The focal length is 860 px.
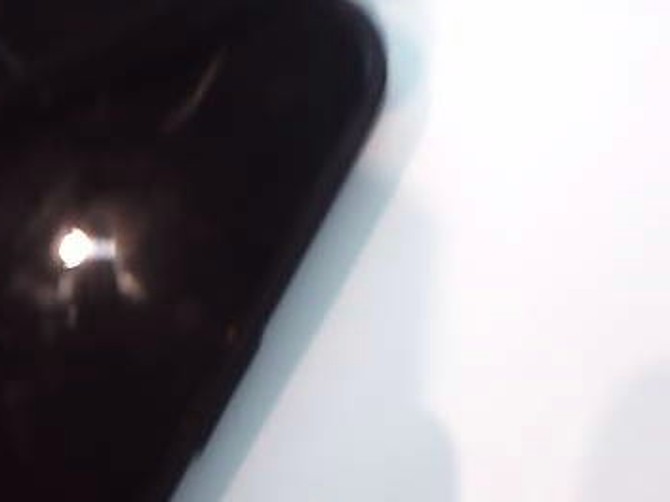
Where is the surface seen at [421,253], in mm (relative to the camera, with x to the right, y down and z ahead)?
(13, 0, 129)

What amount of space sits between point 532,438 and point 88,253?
6.9 cm

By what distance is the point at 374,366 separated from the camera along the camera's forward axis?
5.07 inches

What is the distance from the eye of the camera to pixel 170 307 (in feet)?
0.41

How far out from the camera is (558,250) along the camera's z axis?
127 mm

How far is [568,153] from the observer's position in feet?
0.42

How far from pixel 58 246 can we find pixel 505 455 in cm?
7.2

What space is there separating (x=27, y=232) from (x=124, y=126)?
22 mm

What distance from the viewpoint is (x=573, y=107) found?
129mm

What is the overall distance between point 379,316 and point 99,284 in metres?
0.04

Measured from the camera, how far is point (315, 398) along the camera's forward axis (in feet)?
0.42

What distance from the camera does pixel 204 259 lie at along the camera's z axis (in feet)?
0.41

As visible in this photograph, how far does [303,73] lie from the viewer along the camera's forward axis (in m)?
0.13

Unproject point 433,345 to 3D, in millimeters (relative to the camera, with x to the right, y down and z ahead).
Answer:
(14, 14, 128)

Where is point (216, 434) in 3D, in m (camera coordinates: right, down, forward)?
(-0.018, 0.027, 0.130)

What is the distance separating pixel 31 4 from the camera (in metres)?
0.13

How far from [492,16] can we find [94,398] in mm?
82

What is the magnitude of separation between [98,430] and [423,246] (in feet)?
0.18
